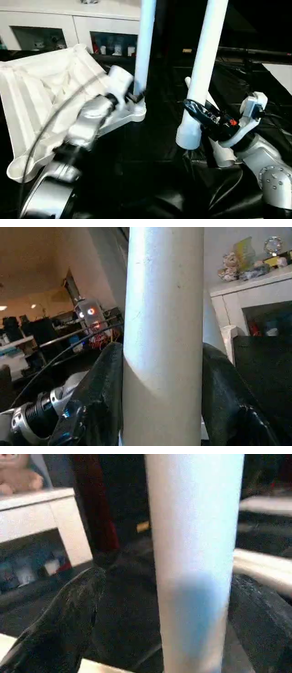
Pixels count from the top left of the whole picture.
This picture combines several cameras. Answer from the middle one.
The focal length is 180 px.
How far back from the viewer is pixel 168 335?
0.08 metres

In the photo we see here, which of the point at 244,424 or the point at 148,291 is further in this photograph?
the point at 148,291

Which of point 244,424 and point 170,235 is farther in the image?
point 170,235

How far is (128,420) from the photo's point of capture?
82mm

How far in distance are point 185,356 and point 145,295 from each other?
0.03 m

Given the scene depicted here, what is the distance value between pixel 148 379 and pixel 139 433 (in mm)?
24

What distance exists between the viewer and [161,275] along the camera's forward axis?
8.3 centimetres

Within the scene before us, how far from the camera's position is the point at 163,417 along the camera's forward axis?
76 millimetres

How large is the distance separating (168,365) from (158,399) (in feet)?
0.05

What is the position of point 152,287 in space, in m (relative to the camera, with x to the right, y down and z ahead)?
(0.003, -0.023, 0.083)

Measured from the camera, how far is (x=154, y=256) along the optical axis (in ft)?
0.28

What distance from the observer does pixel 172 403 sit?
7.7 cm

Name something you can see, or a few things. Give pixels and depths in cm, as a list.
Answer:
- held leg (164, 337): 8.0 cm

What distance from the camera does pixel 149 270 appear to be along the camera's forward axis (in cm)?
8.5

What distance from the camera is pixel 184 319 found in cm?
8.2

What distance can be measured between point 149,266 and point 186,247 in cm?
2.0

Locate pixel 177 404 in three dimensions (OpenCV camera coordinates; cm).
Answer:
(1.4, 2.9, 7.7)
